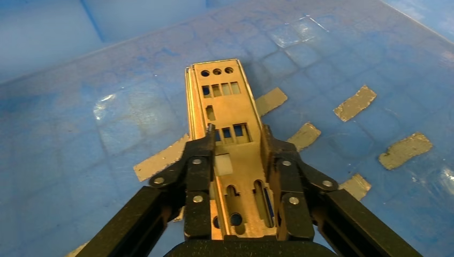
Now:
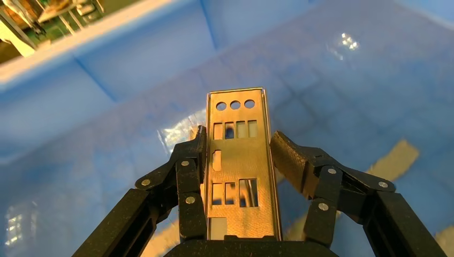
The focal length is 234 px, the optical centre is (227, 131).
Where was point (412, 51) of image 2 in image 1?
[372, 25]
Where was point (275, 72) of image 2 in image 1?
[261, 30]
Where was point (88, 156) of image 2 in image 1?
[72, 90]
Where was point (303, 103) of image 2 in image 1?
[286, 55]
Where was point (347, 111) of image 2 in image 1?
[323, 64]
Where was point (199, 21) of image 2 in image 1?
out of view
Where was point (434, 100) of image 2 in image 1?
[387, 60]
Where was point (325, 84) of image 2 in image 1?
[304, 43]
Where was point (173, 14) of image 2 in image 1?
out of view
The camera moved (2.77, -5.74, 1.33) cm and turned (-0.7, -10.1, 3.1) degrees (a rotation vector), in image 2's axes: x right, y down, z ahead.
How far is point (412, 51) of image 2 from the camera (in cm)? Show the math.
In image 1: (372, 25)
Lens distortion: small
With the camera's turn undone = (372, 25) rotated by (0.7, 10.1, -3.1) degrees = (431, -4)
Shift in y = -4 − 51 = -55 px
Pixels from centre = -4 − 131 = -135 px
Depth = (focal length × move down − pixels from centre × move ahead) ÷ shift = (234 × (-5.74) − (-135) × 1.33) ÷ (-55) = (-1343.16 − (-179.55)) ÷ (-55) = -1163.61 ÷ (-55) = 21.2 cm
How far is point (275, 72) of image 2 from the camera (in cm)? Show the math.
In image 1: (261, 30)
Lens distortion: small
With the camera's turn undone = (261, 30) rotated by (0.7, 10.1, -3.1) degrees = (299, 19)
Shift in y = 19 − 72 = -53 px
Pixels from centre = 19 − 131 = -112 px
Depth = (focal length × move down − pixels from centre × move ahead) ÷ shift = (234 × (-5.74) − (-112) × 1.33) ÷ (-53) = (-1343.16 − (-148.96)) ÷ (-53) = -1194.2 ÷ (-53) = 22.5 cm
